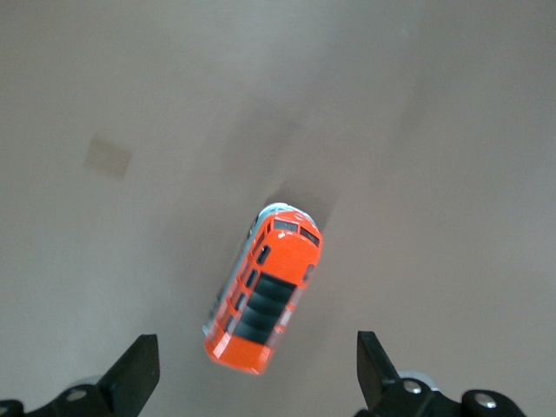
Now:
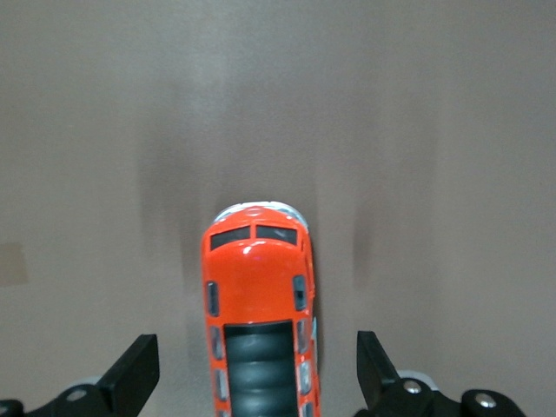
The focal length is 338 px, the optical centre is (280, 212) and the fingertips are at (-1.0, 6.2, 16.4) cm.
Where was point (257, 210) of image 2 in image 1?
[300, 217]
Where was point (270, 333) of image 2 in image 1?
[282, 286]
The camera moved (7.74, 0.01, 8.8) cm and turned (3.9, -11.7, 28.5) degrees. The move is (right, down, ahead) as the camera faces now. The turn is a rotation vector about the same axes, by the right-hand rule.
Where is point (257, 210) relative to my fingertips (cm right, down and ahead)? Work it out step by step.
Same point in image 1: (300, 217)
Lens distortion: small
Without the rotation = (300, 217) rotated by (-3.9, 11.7, -28.5) degrees = (374, 212)
Disparity in x = 374 - 257 = 117 px
Pixels from centre = 374 - 280 = 94 px
Depth = (focal length × move right - pixels from centre × move ahead) / disparity = (338 × 7.74 - 94 × 8.8) / 117 = (2616.12 - 827.2) / 117 = 1788.92 / 117 = 15.3 cm
Right of the camera = (x - centre x) × depth / focal length = (257 - 280) × 15.3 / 338 = -1.0 cm
Down from the camera = (y - centre y) × depth / focal length = (210 - 212) × 15.3 / 338 = -0.1 cm
Offset = (right, down, depth) - fingertips = (-1.0, -0.1, 15.3) - (-1.0, 6.2, 16.4) = (0.0, -6.3, -1.1) cm
Between the fingers? no
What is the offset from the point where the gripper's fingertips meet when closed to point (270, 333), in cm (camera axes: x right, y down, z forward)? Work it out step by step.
Same point in image 1: (282, 286)
Lens distortion: small
Without the rotation = (282, 286) rotated by (-3.9, 11.7, -28.5) degrees = (393, 285)
Disparity in x = 393 - 270 = 123 px
Pixels from centre = 393 - 280 = 113 px
Depth = (focal length × move right - pixels from centre × move ahead) / disparity = (338 × 7.74 - 113 × 8.8) / 123 = (2616.12 - 994.4) / 123 = 1621.72 / 123 = 13.2 cm
Right of the camera = (x - centre x) × depth / focal length = (270 - 280) × 13.2 / 338 = -0.4 cm
Down from the camera = (y - centre y) × depth / focal length = (333 - 212) × 13.2 / 338 = 4.7 cm
Offset = (right, down, depth) - fingertips = (-0.4, 4.7, 13.2) - (-1.0, 6.2, 16.4) = (0.6, -1.5, -3.2) cm
Between the fingers? maybe
